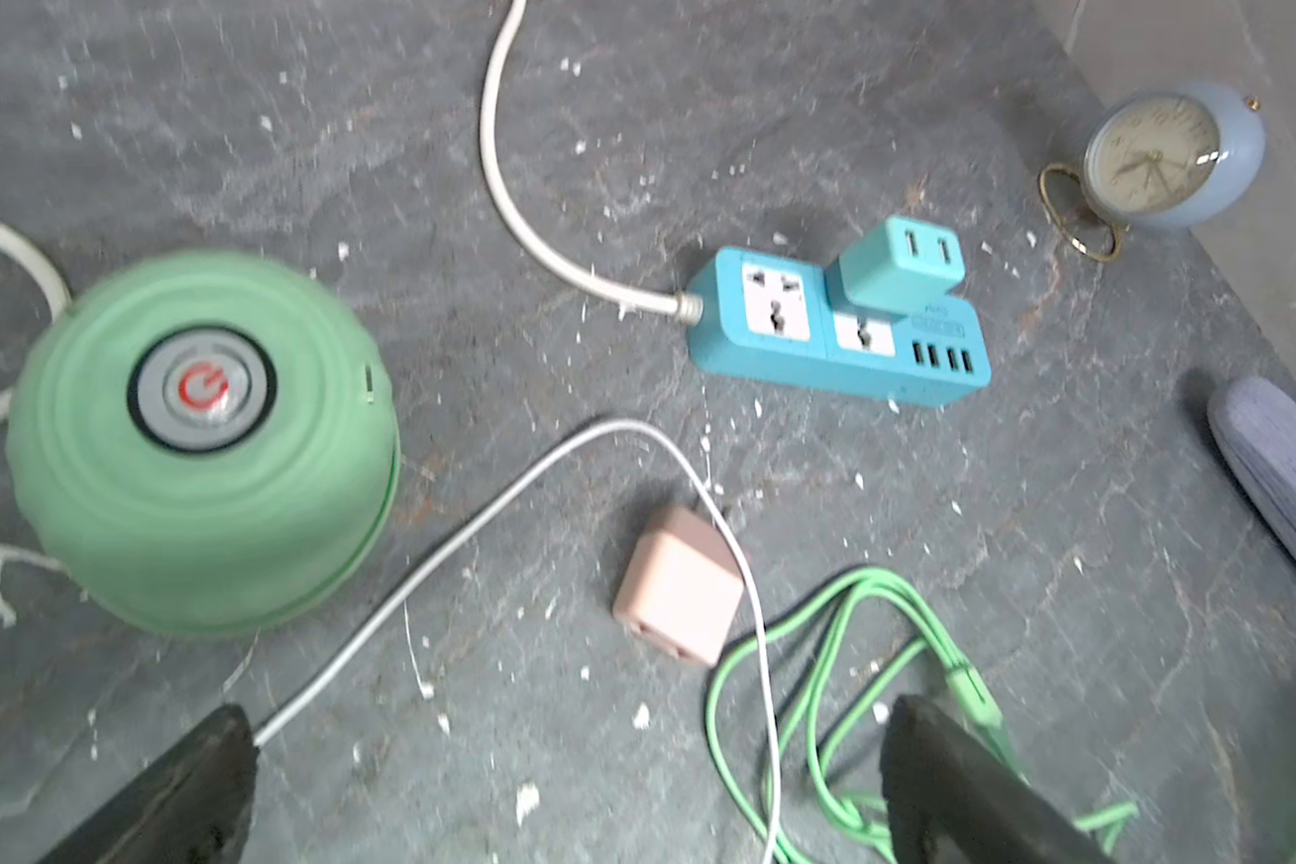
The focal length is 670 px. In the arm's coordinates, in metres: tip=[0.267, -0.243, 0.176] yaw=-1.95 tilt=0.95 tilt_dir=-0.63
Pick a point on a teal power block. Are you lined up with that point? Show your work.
Teal power block: at (775, 332)
Where the gripper would land if lowered vertically: (424, 719)
Gap right in the image ≈ 0.144 m
Gap up in the image ≈ 0.152 m
Image right, in the arm's axes = (cos(yaw), sin(yaw)) = (cos(-1.95), sin(-1.95)) = (-0.370, -0.929)
Image up, in the arm's axes = (-sin(yaw), cos(yaw)) = (0.929, -0.370)
Move = gap right · image right + gap up · image up = 0.144 · (-0.370, -0.929) + 0.152 · (0.929, -0.370) = (0.088, -0.190) m
Target = tip + move = (0.267, -0.243) + (0.088, -0.190) = (0.355, -0.433) m
Distance to move = √(0.088² + (-0.190)²) = 0.209 m
Lined up (within 0.02 m)? 0.209 ≥ 0.02, so no
